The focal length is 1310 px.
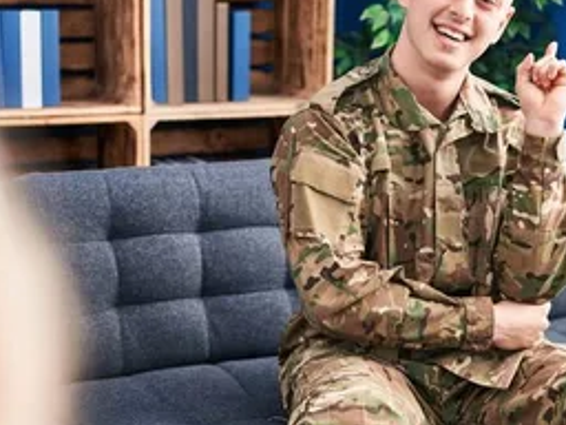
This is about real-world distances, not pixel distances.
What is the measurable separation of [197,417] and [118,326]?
1.09 ft

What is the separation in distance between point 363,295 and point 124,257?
0.59 meters

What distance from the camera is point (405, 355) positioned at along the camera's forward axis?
7.62ft

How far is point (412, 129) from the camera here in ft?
7.92

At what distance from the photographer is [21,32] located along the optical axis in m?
3.25

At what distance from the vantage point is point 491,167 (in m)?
2.43

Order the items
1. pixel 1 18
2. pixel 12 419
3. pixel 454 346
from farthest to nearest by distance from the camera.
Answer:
pixel 1 18 > pixel 454 346 > pixel 12 419

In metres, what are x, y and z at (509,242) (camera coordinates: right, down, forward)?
(0.40, 0.05, 2.34)

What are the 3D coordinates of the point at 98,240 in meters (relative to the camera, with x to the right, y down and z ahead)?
(-0.36, 0.05, 2.58)

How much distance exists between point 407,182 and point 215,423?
56 cm

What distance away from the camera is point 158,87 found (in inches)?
135

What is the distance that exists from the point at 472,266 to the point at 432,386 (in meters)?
0.26

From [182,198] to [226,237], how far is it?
0.12 meters

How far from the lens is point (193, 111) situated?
11.3 ft

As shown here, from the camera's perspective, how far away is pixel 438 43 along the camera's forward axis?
7.72 ft

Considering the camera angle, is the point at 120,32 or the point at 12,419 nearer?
the point at 12,419

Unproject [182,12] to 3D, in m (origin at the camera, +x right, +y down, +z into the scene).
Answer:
(-0.26, -0.52, 3.46)

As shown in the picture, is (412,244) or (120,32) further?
(120,32)

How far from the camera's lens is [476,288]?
7.91 ft

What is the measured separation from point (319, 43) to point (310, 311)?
61.2 inches

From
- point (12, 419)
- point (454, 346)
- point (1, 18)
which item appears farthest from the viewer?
point (1, 18)

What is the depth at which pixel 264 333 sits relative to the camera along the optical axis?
8.83 ft

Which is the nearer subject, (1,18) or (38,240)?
(38,240)
